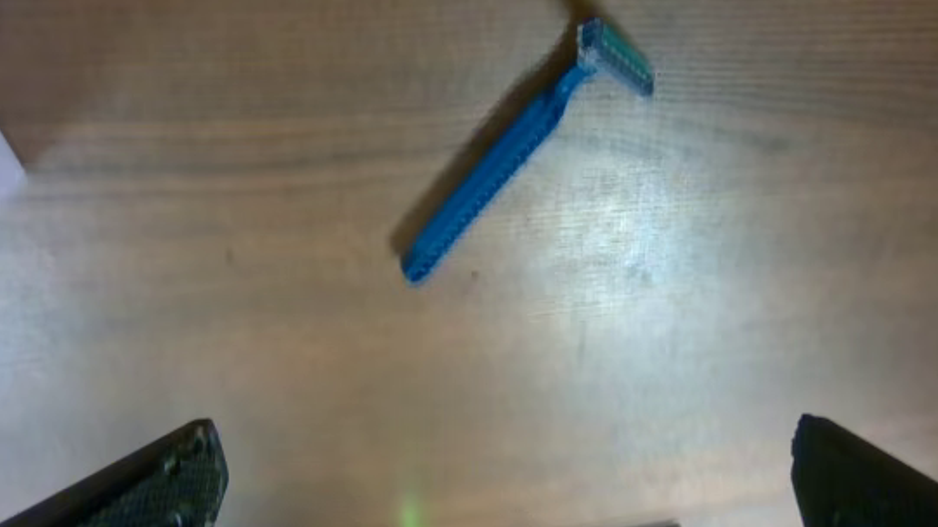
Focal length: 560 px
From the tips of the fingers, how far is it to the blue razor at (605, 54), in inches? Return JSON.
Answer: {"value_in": 4.6}
